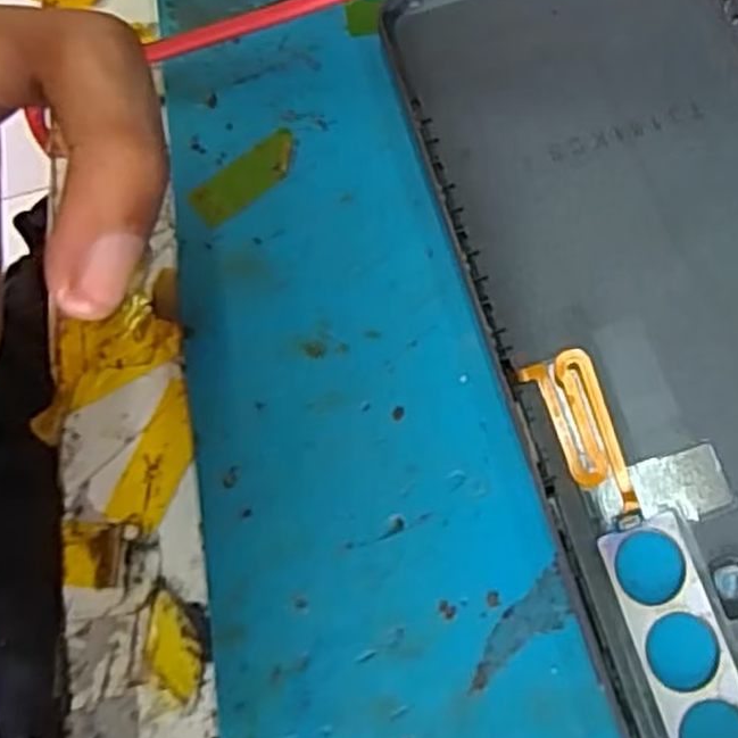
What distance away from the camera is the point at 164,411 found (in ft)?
0.55

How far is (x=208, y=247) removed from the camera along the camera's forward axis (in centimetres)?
17.1

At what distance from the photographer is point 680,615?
0.14 m

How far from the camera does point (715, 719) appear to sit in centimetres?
13.5

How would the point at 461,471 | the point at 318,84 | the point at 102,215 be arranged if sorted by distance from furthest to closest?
the point at 318,84 > the point at 461,471 > the point at 102,215

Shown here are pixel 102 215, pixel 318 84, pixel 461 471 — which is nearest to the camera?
pixel 102 215

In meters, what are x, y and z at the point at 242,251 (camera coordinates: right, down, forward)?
(-0.024, -0.024, 0.170)

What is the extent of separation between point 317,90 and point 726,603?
126 millimetres

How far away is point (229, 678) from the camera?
0.15m

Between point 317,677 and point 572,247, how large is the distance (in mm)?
84

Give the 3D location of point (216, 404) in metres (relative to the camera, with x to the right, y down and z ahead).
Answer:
(-0.026, 0.005, 0.164)

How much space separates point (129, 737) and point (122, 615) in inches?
0.70

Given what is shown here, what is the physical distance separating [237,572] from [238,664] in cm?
1.4

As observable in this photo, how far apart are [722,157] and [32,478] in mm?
351

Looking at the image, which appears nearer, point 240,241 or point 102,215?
point 102,215

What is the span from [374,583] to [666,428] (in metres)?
0.06

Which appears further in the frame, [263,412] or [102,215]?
[263,412]

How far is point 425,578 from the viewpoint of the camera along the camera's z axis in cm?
15.0

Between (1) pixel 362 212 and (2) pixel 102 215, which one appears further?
(1) pixel 362 212

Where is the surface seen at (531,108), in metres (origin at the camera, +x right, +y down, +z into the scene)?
(0.033, -0.054, 0.163)

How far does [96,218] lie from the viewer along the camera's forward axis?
0.11m

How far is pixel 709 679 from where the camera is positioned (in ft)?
0.45

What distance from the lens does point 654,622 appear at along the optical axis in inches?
5.50
